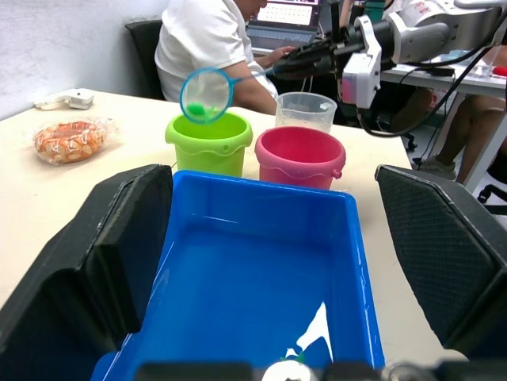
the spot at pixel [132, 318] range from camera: 6.7 cm
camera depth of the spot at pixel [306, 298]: 26.7 cm
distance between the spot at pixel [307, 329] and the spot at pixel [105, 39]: 86.4 cm
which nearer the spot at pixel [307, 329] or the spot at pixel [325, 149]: the spot at pixel [307, 329]
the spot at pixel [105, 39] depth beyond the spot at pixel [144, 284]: 73.1 cm
